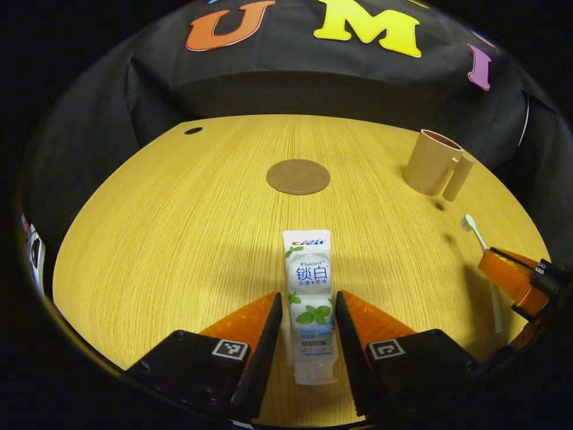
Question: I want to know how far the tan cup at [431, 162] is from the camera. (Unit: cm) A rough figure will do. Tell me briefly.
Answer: Approximately 19 centimetres.

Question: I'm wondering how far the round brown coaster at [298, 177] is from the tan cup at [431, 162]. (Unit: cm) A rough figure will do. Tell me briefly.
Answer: Around 19 centimetres, point to point.

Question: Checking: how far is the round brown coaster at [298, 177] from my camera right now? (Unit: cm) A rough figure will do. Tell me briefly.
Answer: Around 26 centimetres.

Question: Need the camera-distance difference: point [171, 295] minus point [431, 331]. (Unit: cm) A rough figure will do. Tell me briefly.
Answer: by 8 centimetres

